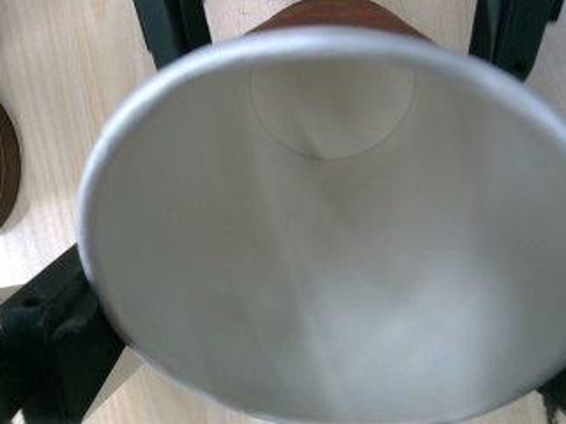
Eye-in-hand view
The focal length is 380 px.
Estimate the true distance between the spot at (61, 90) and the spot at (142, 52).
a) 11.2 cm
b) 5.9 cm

b

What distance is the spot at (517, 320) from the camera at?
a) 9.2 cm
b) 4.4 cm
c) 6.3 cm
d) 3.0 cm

c

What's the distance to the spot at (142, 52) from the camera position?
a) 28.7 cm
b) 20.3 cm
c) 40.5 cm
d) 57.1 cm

b

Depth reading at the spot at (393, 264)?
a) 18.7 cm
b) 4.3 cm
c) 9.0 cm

c

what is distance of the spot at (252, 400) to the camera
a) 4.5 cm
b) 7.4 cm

b

